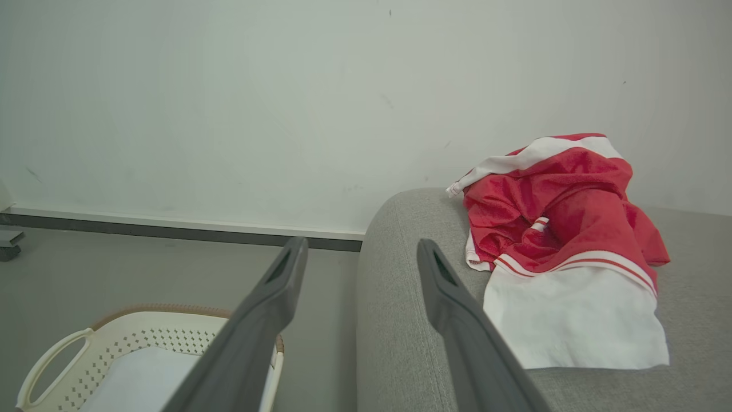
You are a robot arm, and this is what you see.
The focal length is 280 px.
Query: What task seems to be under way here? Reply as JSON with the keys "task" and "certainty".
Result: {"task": "picking up the laundry and putting it in the basket", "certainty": "likely, but not confirmed by a single image"}
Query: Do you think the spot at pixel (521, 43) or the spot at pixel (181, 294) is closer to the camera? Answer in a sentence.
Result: The closer one is the spot at pixel (521, 43).
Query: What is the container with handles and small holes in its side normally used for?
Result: Holding laundry or household items
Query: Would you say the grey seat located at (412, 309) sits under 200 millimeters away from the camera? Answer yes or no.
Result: No
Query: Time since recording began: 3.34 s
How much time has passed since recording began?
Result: 3.34 seconds
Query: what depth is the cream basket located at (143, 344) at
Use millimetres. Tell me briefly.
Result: Looks like 460 millimeters.
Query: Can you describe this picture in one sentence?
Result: Two dark gripper fingers point toward a grey padded surface with a crumpled red and white garment on it, with a cream basket on the floor to the left and a pale wall behind.
